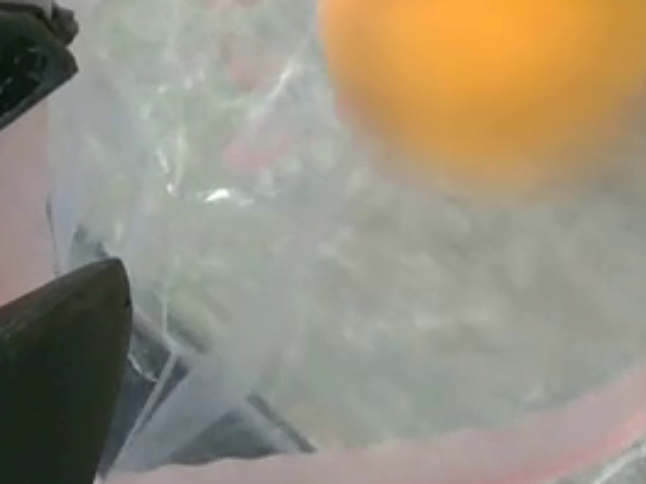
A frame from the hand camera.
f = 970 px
[INFO] the point at (397, 314) distance from viewpoint: 38 cm
[INFO] closer to camera (the orange at (505, 15) vs the point at (55, 443)): The point at (55, 443)
[INFO] spatial distance the orange at (505, 15) to the point at (299, 297): 24 cm
[INFO] the point at (277, 174) depth (from camera): 41 cm
[INFO] viewer distance to the point at (299, 297): 42 cm
[INFO] 3D dist the point at (277, 174) to the point at (397, 314): 8 cm
[INFO] depth at the point at (373, 416): 40 cm
